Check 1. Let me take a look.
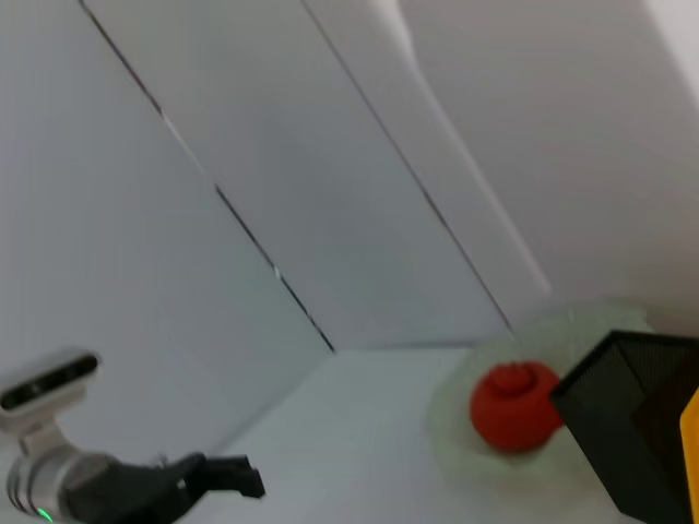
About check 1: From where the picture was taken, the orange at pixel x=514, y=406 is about 56.0 cm away.
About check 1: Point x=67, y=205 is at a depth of 91.9 cm.
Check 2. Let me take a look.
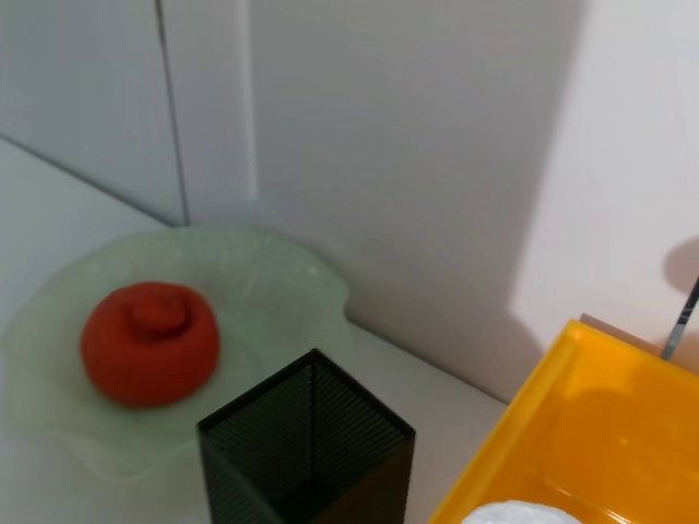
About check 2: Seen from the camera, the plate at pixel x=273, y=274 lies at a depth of 49.5 cm.
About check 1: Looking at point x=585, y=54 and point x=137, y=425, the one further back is point x=137, y=425.
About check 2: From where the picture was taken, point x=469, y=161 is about 38.8 cm away.
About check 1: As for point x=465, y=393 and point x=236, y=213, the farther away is point x=236, y=213.
